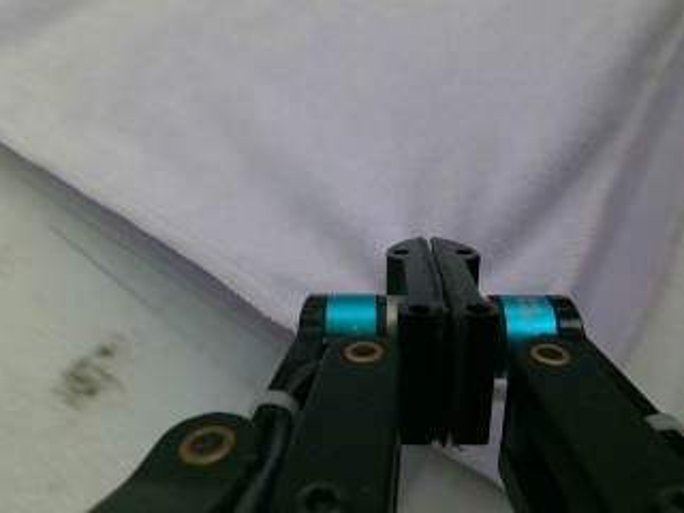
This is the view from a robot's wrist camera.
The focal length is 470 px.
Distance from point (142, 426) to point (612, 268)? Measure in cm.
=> 17.3
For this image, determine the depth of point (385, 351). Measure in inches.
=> 2.9
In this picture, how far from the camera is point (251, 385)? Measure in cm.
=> 15.6
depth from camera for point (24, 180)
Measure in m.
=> 0.224
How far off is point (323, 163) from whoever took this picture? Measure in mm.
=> 199
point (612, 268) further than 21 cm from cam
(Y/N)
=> N.
